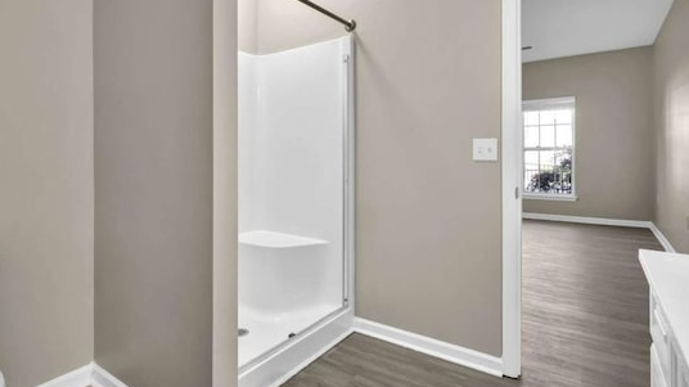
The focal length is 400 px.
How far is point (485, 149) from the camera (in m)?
1.966
